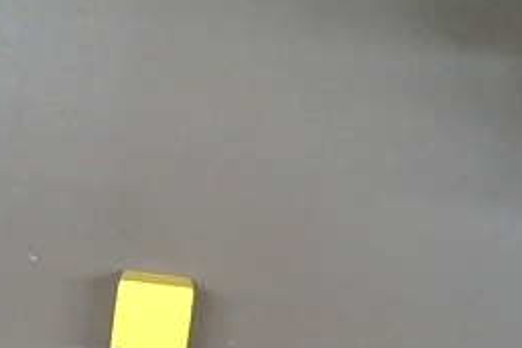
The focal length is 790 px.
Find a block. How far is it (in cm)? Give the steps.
Location: (151, 314)
Opposite edges: (110, 309), (194, 322)
Apparent size = √((194 - 110)² + (322 - 309)²) = 85 px
Physical size ≈ 5.6 cm
Depth = focal length · physical size / apparent size = 790 · 5.6 / 85 = 52.0 cm
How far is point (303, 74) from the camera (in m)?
0.538
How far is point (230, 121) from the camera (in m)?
0.545
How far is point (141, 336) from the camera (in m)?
0.517
